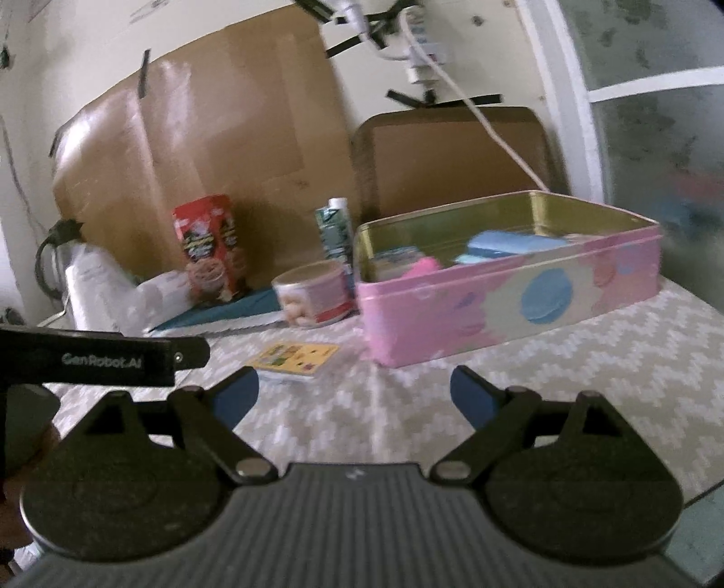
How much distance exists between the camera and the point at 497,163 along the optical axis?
52.6cm

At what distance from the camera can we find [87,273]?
0.33 metres

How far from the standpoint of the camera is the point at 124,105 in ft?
1.81

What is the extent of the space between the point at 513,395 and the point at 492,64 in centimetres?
67.5

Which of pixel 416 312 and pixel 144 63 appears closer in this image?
pixel 416 312

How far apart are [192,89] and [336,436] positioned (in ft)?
2.26

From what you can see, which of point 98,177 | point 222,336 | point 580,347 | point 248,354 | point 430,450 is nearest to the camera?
point 430,450

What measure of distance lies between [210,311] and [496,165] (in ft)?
1.82

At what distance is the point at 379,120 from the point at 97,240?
722 millimetres

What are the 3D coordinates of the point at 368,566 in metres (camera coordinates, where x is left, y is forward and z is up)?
(-0.002, 0.034, -0.038)

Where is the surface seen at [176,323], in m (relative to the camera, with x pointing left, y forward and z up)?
(0.293, 0.506, -0.055)

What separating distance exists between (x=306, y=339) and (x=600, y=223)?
0.38 m

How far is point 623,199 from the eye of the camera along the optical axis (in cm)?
44.3

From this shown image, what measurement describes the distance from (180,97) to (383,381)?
0.68 m

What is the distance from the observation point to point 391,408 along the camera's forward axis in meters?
0.21

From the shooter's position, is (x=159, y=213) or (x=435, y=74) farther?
(x=159, y=213)

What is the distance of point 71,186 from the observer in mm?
611

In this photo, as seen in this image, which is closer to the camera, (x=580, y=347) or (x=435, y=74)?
(x=580, y=347)

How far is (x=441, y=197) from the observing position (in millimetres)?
563

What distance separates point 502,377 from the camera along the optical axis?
0.21 meters

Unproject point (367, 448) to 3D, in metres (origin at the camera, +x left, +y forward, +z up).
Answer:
(-0.009, 0.186, -0.095)

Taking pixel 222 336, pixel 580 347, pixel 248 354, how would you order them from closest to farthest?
1. pixel 580 347
2. pixel 248 354
3. pixel 222 336

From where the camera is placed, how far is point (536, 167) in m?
0.52
